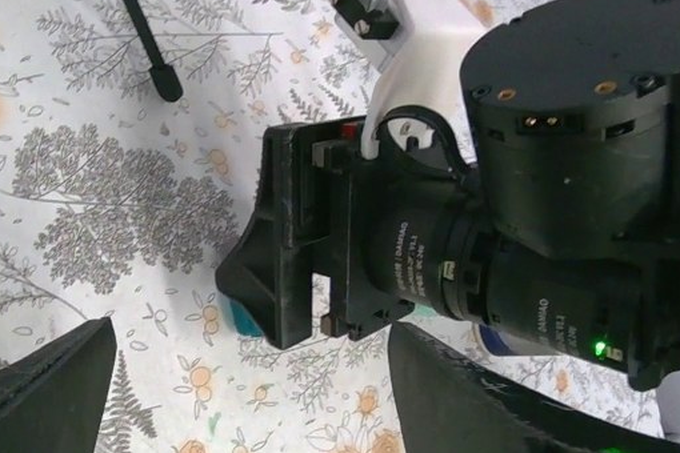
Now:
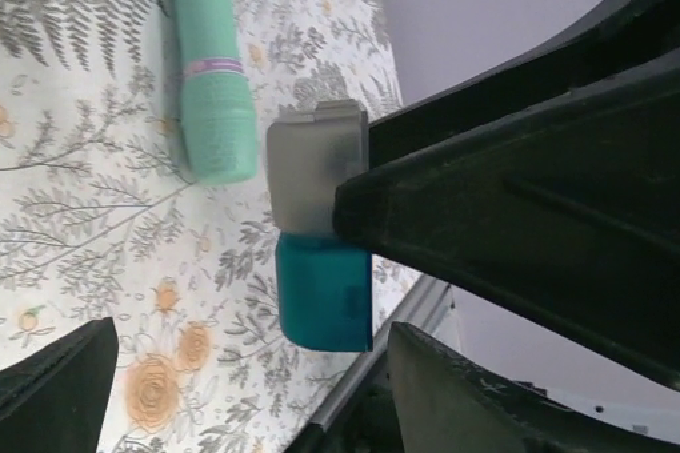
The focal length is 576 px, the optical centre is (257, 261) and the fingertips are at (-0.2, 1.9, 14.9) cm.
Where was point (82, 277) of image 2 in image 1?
[304, 369]
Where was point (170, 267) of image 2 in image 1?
[373, 378]
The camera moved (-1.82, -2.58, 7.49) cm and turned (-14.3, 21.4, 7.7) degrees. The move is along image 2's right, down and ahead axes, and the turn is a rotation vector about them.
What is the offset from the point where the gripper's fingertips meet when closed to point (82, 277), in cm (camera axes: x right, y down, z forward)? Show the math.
Same point in image 1: (304, 369)
Lens distortion: small
With the camera's turn undone = (304, 369) rotated by (14.3, -21.4, -7.7) degrees = (89, 232)
Shift in y = 232 - 277 = -45 px
Pixels from centre = 232 - 261 = -29 px
Depth = (focal length * move down - pixels from centre * move ahead) / shift = (576 * (-2.58) - (-29) * 7.49) / (-45) = (-1486.08 - (-217.21)) / (-45) = -1268.87 / (-45) = 28.2 cm
Right of the camera = (x - centre x) * depth / focal length = (82 - 257) * 28.2 / 576 = -8.6 cm
Down from the camera = (y - centre y) * depth / focal length = (277 - 261) * 28.2 / 576 = 0.8 cm
From the fingertips = (right, down, depth) - fingertips = (-8.6, 0.8, 28.2) - (-0.2, 1.9, 14.9) = (-8.4, -1.1, 13.3) cm
Between the fingers? no
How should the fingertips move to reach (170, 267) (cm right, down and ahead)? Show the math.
Same point in image 1: (373, 378)
Lens distortion: small
With the camera's turn undone = (373, 378) rotated by (14.3, -21.4, -7.7) degrees = (159, 229)
Shift in y = 229 - 267 = -38 px
Pixels from centre = 229 - 261 = -32 px
Depth = (focal length * move down - pixels from centre * move ahead) / shift = (576 * (-2.58) - (-32) * 7.49) / (-38) = (-1486.08 - (-239.68)) / (-38) = -1246.4 / (-38) = 32.8 cm
Right of the camera = (x - centre x) * depth / focal length = (170 - 257) * 32.8 / 576 = -5.0 cm
Down from the camera = (y - centre y) * depth / focal length = (267 - 261) * 32.8 / 576 = 0.3 cm
From the fingertips = (right, down, depth) - fingertips = (-5.0, 0.3, 32.8) - (-0.2, 1.9, 14.9) = (-4.8, -1.6, 17.9) cm
Between the fingers? no
